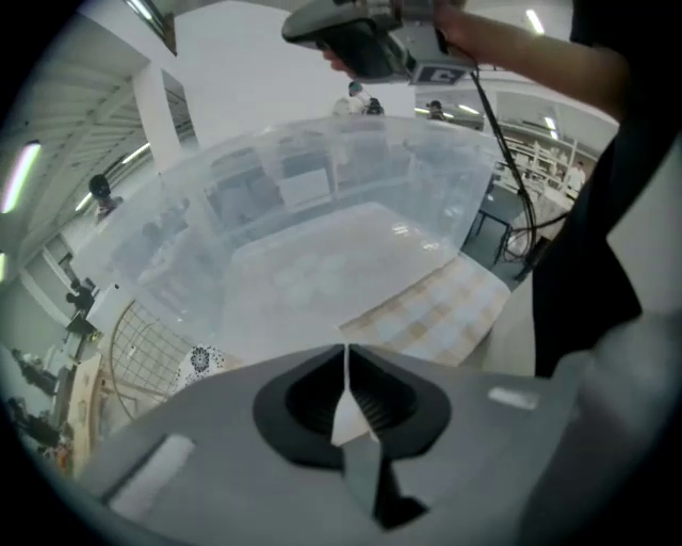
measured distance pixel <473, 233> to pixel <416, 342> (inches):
79.5
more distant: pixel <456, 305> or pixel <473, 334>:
pixel <456, 305>
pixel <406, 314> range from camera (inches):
12.1
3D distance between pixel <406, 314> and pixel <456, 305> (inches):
4.5
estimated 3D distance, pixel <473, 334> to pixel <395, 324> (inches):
6.3
